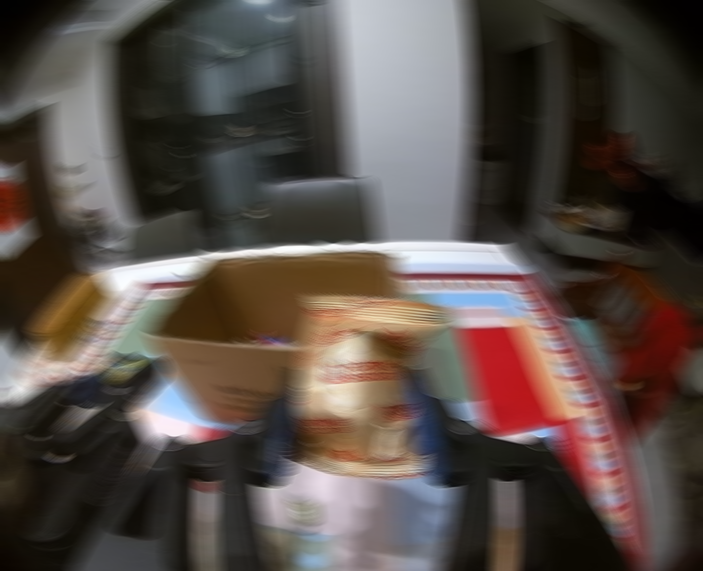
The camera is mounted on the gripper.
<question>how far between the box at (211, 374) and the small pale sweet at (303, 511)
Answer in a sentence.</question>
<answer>The straight-line distance between the box at (211, 374) and the small pale sweet at (303, 511) is 160 mm.</answer>
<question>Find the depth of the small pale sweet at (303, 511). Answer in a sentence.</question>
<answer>The small pale sweet at (303, 511) is at a depth of 203 mm.</answer>
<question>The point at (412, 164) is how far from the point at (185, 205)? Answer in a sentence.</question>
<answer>The Euclidean distance from the point at (185, 205) to the point at (412, 164) measures 1457 mm.</answer>
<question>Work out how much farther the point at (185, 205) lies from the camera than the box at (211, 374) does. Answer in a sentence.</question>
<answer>The point at (185, 205) sits deeper in the scene than the box at (211, 374), by 1272 mm.</answer>
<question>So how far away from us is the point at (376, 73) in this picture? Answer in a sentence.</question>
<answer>The camera is separated from the point at (376, 73) by 882 mm.</answer>
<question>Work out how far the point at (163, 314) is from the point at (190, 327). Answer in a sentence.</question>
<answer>As the crow flies, the point at (163, 314) to the point at (190, 327) is 49 mm.</answer>
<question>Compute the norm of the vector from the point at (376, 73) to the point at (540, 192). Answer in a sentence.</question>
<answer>Taking depth into account, the point at (376, 73) and the point at (540, 192) are 1992 mm apart.</answer>
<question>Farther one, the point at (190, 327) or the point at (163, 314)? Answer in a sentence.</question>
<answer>Comparing the point at (190, 327) with the point at (163, 314), the object at greater depth is the point at (190, 327).</answer>
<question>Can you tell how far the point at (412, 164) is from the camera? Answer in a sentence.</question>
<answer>The point at (412, 164) has a depth from the camera of 1153 mm.</answer>
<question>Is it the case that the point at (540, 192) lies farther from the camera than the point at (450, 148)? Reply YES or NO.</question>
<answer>YES.</answer>
